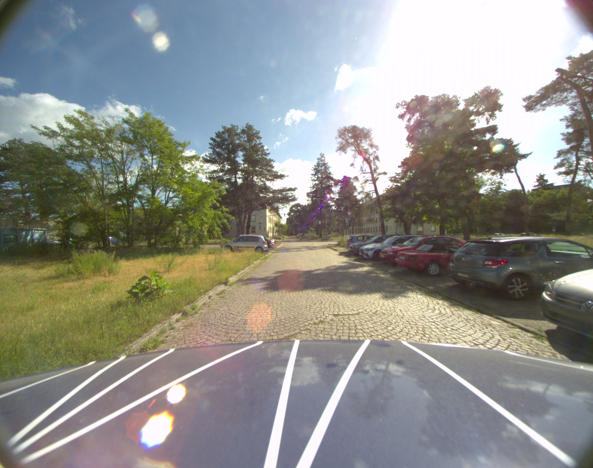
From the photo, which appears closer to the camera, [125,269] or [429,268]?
[429,268]

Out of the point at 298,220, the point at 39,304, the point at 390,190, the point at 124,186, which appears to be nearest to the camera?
the point at 39,304

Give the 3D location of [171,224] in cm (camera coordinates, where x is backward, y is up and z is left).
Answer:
(-1567, 87, 946)

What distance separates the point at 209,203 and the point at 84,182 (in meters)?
8.79

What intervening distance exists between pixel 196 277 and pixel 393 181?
42.9 metres

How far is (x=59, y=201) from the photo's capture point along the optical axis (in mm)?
12799

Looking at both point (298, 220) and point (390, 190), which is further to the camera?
point (298, 220)

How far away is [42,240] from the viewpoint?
46.4 ft

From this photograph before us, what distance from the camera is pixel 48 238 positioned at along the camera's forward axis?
1446 centimetres

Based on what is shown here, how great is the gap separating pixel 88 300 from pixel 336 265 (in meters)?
9.12

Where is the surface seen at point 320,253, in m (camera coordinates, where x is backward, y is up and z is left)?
(-17.06, -1.41, -1.84)

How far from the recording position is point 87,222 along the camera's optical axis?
1322cm

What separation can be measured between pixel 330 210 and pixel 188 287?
50.8m

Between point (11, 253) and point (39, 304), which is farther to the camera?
point (11, 253)

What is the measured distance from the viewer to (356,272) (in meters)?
9.08

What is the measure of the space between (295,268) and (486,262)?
6951 mm

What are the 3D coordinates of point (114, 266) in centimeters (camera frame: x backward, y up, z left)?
(-756, -110, 663)

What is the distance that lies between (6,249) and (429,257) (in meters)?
22.5

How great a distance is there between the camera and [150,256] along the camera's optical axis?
12.8 metres

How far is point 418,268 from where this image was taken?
7390 millimetres

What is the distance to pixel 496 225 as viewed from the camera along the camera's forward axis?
254 ft

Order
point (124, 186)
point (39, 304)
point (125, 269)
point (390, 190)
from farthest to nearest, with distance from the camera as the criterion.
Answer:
1. point (390, 190)
2. point (124, 186)
3. point (125, 269)
4. point (39, 304)

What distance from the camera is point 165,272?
27.6 feet
